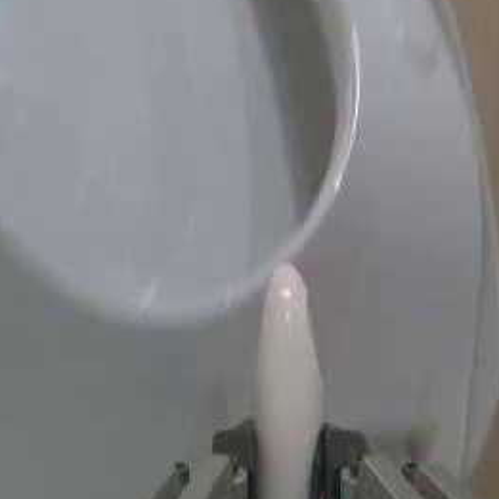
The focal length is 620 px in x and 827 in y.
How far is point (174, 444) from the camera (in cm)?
23.5
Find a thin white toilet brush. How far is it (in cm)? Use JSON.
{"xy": [283, 379], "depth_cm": 18.4}
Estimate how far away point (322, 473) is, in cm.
17.8
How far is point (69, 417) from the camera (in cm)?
21.1
